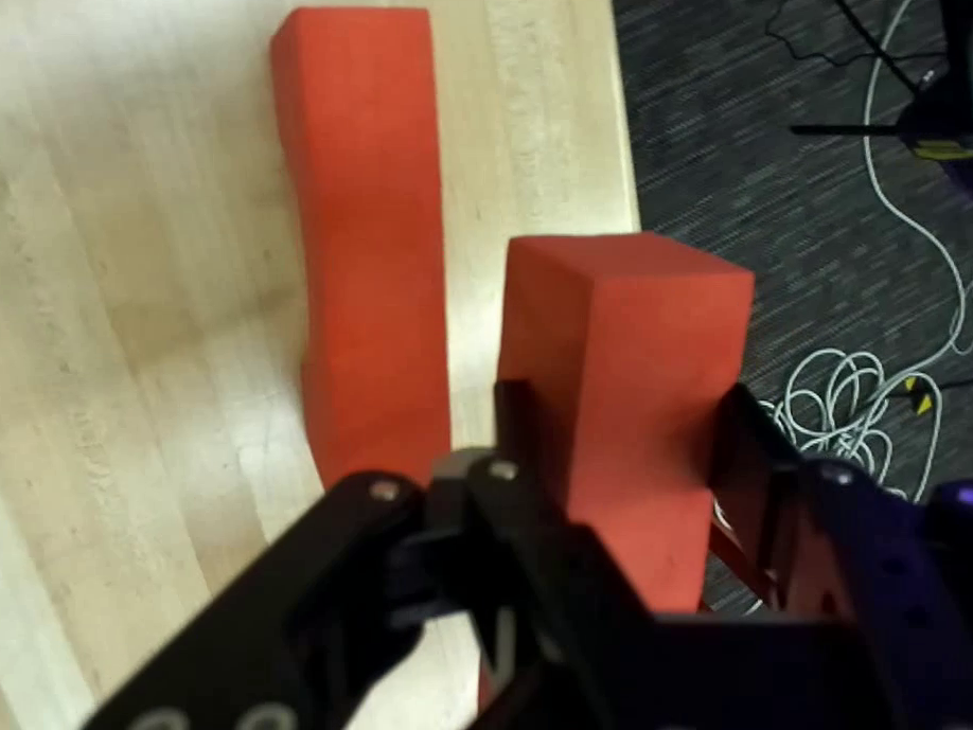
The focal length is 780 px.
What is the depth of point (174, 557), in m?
0.298
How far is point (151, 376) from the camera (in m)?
0.277
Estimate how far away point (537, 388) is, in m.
0.162
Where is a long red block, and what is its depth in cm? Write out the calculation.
Position in the image: (354, 92)
Edge pixels: (304, 249), (442, 240)
Apparent span = √((442 − 304)² + (249 − 240)²) = 138 px
Physical span ≈ 3.8 cm
Depth = focal length × physical span / apparent span = 780 × 3.8 / 138 = 21.5 cm
